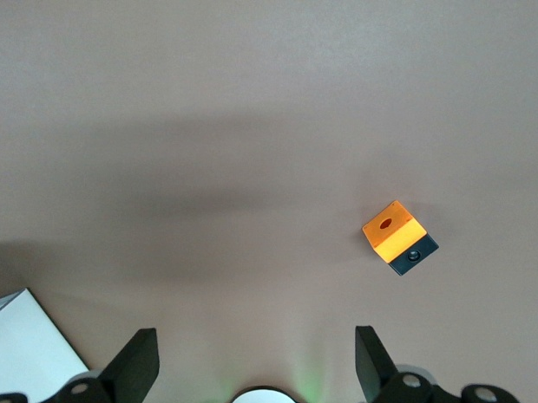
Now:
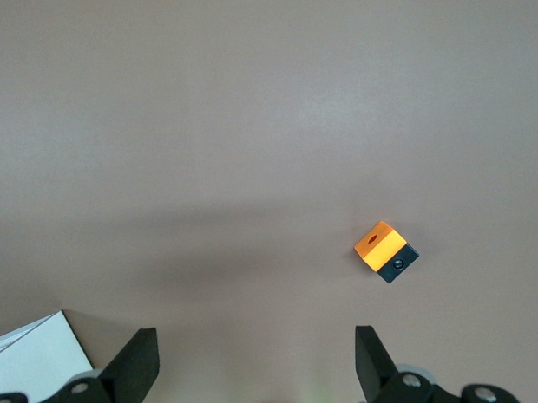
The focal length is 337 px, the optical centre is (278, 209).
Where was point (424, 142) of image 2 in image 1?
[459, 109]
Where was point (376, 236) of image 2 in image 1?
[389, 220]
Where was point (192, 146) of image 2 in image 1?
[170, 102]
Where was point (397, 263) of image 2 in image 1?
[413, 255]
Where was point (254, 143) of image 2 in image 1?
[249, 102]
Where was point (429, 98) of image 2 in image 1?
[473, 52]
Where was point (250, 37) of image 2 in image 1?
out of view
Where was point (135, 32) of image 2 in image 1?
out of view
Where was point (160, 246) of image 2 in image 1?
[138, 222]
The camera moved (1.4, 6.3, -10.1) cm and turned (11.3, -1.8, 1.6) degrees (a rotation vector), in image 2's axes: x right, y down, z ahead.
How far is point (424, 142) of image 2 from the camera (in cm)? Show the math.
In image 1: (459, 109)
Lens distortion: small
With the camera's turn undone = (459, 109) rotated by (-11.3, 1.8, -1.6) degrees = (464, 172)
Parallax in x = 464 − 424 = 40 px
Pixels from centre = 464 − 278 = 186 px
Depth = (focal length × move right − pixels from centre × move ahead) / parallax = (337 × 1.4 − 186 × (-10.1)) / 40 = (471.8 − (-1878.6)) / 40 = 2350.4 / 40 = 58.8 cm
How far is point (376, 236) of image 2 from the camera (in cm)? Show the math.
In image 1: (389, 220)
Lens distortion: small
With the camera's turn undone = (389, 220) rotated by (-11.3, 1.8, -1.6) degrees = (405, 285)
Parallax in y = 285 − 236 = 49 px
Pixels from centre = 285 − 209 = 76 px
Depth = (focal length × move down − pixels from centre × move ahead) / parallax = (337 × 6.3 − 76 × (-10.1)) / 49 = (2123.1 − (-767.6)) / 49 = 2890.7 / 49 = 59.0 cm
